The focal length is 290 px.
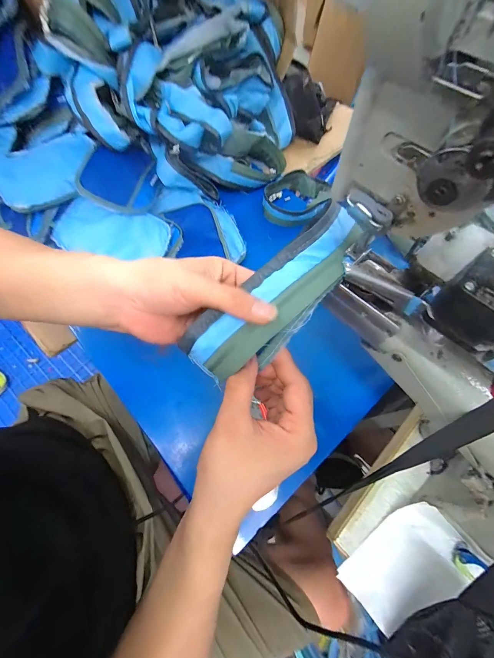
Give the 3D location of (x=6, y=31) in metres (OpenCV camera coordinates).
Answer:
(-0.437, -0.541, 0.524)

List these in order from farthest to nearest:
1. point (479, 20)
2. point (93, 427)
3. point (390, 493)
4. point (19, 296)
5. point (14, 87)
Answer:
1. point (14, 87)
2. point (93, 427)
3. point (390, 493)
4. point (19, 296)
5. point (479, 20)

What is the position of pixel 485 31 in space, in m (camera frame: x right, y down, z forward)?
(0.084, -0.104, 0.101)

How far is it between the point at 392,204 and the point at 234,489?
0.22 metres

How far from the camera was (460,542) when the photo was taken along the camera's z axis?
320 mm

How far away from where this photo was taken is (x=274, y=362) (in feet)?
0.81

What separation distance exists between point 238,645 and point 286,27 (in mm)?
1173

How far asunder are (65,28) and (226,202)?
38.1cm

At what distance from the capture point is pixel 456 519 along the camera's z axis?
11.27 inches

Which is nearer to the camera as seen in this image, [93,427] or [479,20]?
[479,20]

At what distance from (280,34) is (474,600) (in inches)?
40.49

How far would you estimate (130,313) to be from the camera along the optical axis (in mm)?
233

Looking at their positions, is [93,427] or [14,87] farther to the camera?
[14,87]

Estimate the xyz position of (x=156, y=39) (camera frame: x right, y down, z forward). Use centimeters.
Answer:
(-18.8, -60.3, 60.0)

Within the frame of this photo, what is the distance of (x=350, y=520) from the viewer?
0.34 m

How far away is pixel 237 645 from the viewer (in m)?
0.42

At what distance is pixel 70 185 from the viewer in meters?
0.52

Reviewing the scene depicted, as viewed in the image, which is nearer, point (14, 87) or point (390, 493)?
point (390, 493)

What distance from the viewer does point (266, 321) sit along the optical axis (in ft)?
0.72

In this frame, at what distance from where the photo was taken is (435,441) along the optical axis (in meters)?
0.26

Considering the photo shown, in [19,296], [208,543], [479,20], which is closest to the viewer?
[479,20]

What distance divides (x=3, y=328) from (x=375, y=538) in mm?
1038

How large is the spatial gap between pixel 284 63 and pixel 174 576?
37.99 inches
